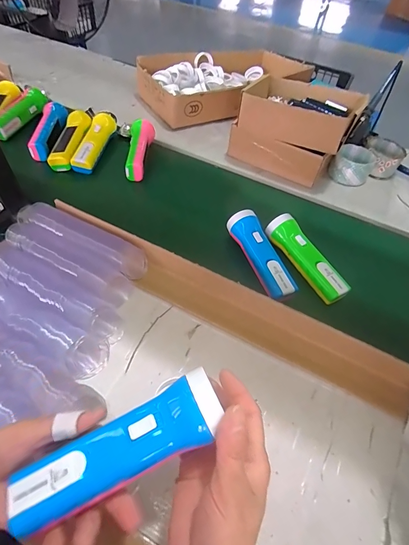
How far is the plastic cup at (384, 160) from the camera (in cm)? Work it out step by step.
Opposite edges: (378, 135), (378, 179)
Actual span ≈ 9.7 cm
Span in the image = 179 - 135 = 44 px
Focal length ≈ 310 px
Distance from the camera = focal length × actual span / span in the image = 310 × 9.7 / 44 = 68.3 cm
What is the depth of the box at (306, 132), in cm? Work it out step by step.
Opposite edges: (312, 66), (259, 169)
Actual span ≈ 24.7 cm
Span in the image = √((312 - 259)² + (169 - 66)²) = 116 px
Distance from the camera = focal length × actual span / span in the image = 310 × 24.7 / 116 = 66.0 cm
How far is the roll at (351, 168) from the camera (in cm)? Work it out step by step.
Opposite edges: (361, 146), (341, 184)
Actual span ≈ 9.3 cm
Span in the image = √((361 - 341)² + (184 - 146)²) = 43 px
Distance from the camera = focal length × actual span / span in the image = 310 × 9.3 / 43 = 67.0 cm
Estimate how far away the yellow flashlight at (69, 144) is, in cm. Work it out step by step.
Opposite edges: (82, 110), (56, 171)
Actual span ≈ 14.3 cm
Span in the image = √((82 - 56)² + (171 - 110)²) = 66 px
Distance from the camera = focal length × actual span / span in the image = 310 × 14.3 / 66 = 67.2 cm
